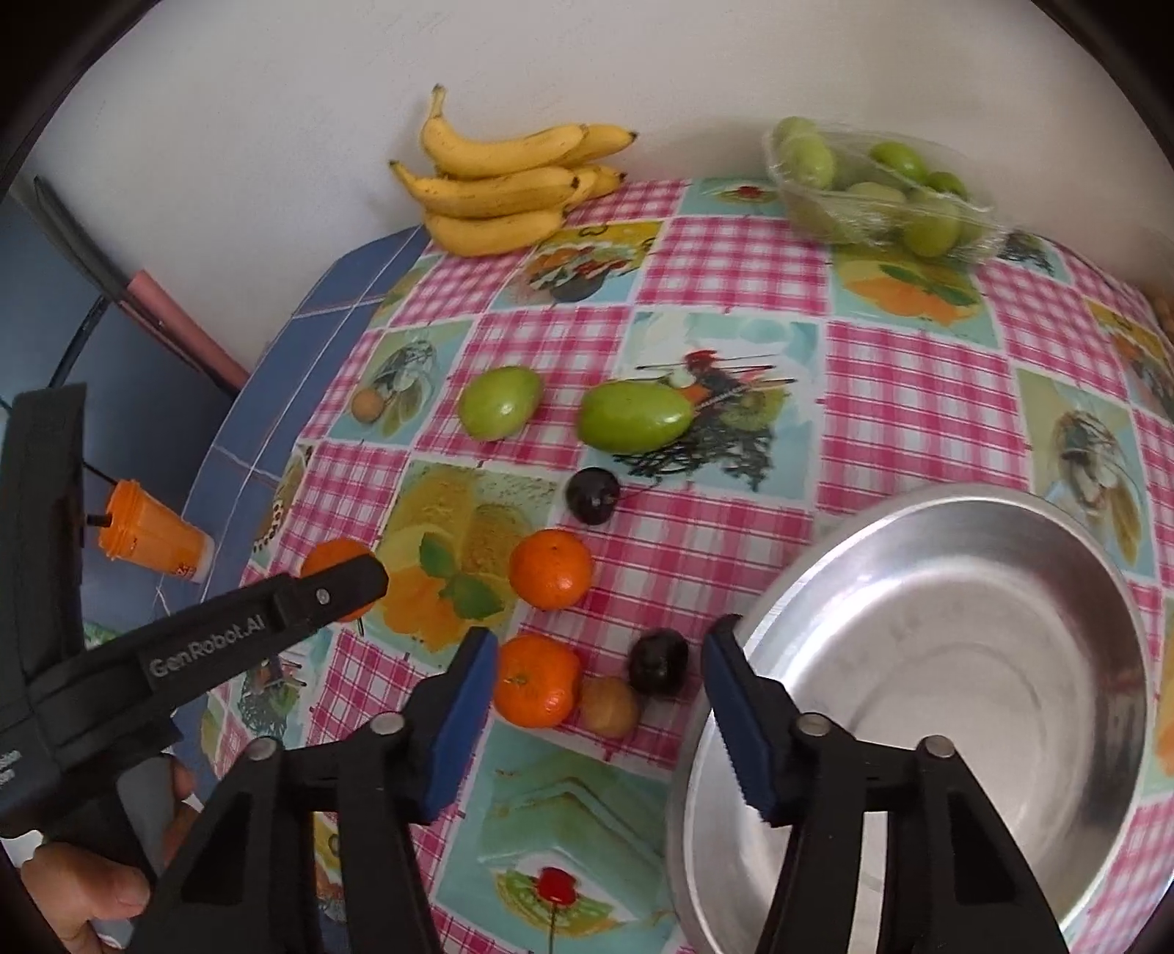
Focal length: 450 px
Does the dark plum stretch wider than 1.3 cm? Return a boolean. true
how far the empty metal bowl located at (918, 507) from the small brown fruit located at (610, 707)
Reply in plain English. roughly 14.2 cm
